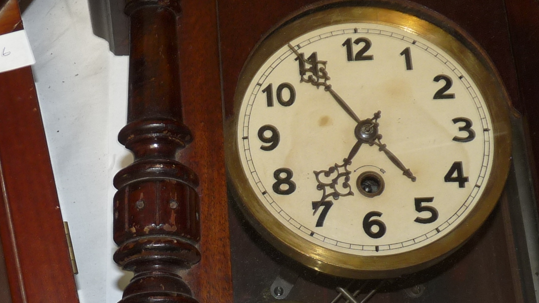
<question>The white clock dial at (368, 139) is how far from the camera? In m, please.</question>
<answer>0.755</answer>
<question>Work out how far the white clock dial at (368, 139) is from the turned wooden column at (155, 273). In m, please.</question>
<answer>0.164</answer>
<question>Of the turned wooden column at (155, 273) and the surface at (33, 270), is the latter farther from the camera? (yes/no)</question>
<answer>yes</answer>
